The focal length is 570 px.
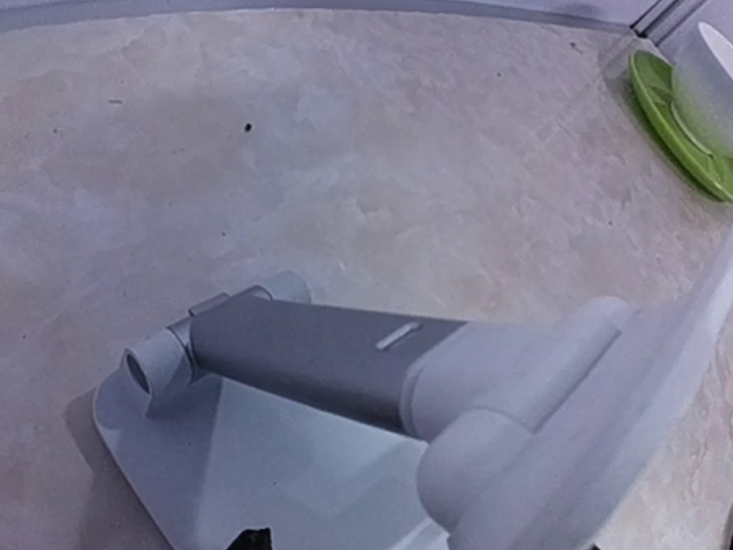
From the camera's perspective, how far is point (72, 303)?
0.424ft

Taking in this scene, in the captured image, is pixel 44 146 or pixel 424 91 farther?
pixel 424 91

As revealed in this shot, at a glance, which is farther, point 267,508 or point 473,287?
point 473,287

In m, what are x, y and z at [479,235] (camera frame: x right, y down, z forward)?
(0.042, -0.015, 0.211)

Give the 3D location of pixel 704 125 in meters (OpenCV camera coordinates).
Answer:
(0.241, -0.108, 0.351)

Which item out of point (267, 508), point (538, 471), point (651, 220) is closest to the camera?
point (538, 471)

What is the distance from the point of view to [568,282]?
0.224 metres

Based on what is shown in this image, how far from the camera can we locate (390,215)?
0.194 m

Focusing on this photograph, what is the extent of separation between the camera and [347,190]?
0.190m

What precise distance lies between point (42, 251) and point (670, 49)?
63.3 centimetres

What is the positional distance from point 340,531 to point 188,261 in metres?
0.080

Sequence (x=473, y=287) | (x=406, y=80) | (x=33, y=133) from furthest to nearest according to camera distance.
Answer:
(x=406, y=80) → (x=473, y=287) → (x=33, y=133)

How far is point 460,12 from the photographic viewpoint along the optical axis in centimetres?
33.8

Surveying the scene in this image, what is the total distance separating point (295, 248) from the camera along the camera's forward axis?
0.169 m

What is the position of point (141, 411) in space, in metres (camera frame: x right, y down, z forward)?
(-0.051, 0.030, 0.119)

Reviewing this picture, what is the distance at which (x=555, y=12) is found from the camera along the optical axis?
433 mm

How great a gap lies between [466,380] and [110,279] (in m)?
0.106

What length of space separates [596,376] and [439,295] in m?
0.129

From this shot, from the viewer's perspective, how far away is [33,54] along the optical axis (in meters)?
0.155

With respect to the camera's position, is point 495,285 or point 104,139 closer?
point 104,139

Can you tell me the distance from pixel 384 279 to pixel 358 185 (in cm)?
3.6

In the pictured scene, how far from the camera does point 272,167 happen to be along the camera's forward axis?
18.0cm

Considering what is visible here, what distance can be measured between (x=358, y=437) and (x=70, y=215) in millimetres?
96
